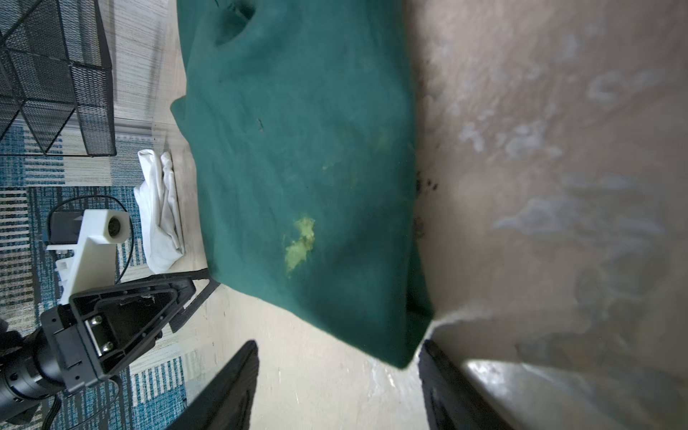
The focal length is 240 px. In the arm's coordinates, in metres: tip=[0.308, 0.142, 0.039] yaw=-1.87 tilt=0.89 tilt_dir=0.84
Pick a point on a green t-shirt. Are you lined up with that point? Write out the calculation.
Green t-shirt: pixel (305, 149)
Spot straight below the gripper: (351, 341)
Offset right in the image ≈ -0.025 m
Offset up in the image ≈ 0.074 m
Image right, in the arm's axes = (cos(yaw), sin(yaw)) = (cos(-1.87), sin(-1.87)) = (-0.295, -0.956)
Image up, in the arm's axes = (-sin(yaw), cos(yaw)) = (0.956, -0.295)
Move = offset right × image right + offset up × image up = -0.025 × (-0.295, -0.956) + 0.074 × (0.956, -0.295) = (0.078, 0.002) m
New position = tip + move = (0.308, 0.142) + (0.078, 0.002) = (0.386, 0.144) m
Length of the move = √(0.078² + 0.002²) = 0.078 m
Lined up (within 0.02 m)? 0.078 ≥ 0.02, so no
